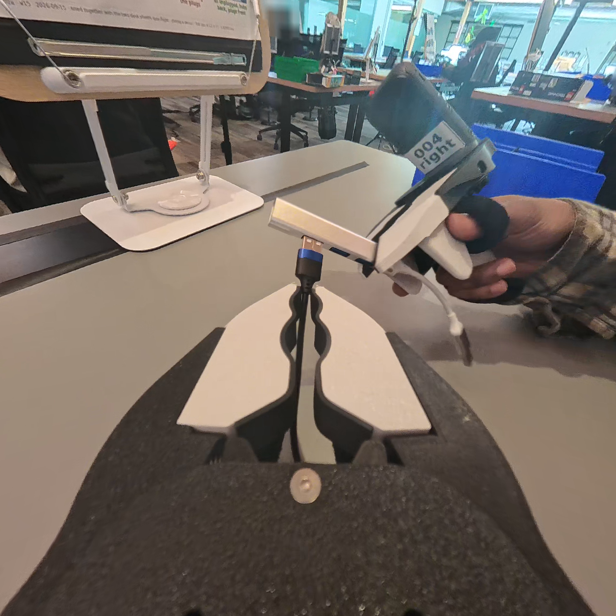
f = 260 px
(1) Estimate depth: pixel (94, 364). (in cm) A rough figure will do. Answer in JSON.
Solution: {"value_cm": 21}
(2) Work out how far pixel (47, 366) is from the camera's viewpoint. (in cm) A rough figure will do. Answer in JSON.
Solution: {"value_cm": 20}
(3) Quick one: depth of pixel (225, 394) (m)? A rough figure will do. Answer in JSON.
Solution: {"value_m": 0.07}
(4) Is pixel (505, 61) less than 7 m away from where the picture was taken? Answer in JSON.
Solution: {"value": true}
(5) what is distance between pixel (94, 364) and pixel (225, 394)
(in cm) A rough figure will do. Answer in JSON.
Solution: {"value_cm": 20}
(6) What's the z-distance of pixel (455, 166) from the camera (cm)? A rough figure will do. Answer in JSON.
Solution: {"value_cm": 18}
